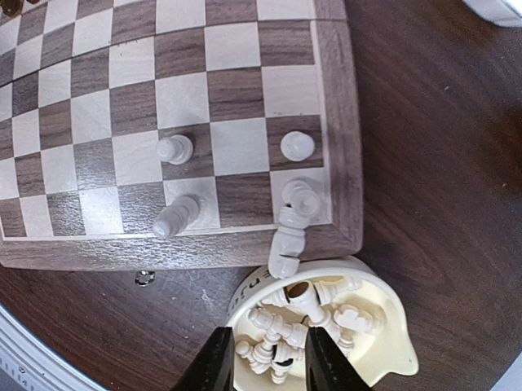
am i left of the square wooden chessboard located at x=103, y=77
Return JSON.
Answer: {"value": false}
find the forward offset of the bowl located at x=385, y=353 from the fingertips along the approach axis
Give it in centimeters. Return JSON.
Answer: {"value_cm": 4.3}
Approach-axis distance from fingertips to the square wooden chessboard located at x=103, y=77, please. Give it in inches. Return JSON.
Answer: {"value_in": 3.7}
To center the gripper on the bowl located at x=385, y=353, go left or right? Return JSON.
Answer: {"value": "right"}
